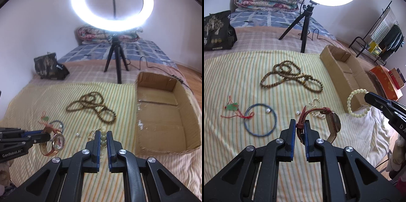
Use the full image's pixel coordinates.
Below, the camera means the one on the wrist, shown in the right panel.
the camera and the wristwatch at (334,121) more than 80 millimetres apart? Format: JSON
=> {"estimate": true}
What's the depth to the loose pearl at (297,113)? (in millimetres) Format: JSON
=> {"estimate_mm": 212}
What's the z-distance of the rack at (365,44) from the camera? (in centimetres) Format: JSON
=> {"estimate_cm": 130.3}
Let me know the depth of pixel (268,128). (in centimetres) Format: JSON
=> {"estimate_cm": 17.6}
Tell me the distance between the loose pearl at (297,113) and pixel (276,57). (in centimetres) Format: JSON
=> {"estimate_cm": 19.3}
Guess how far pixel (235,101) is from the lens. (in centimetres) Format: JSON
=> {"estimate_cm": 17.0}
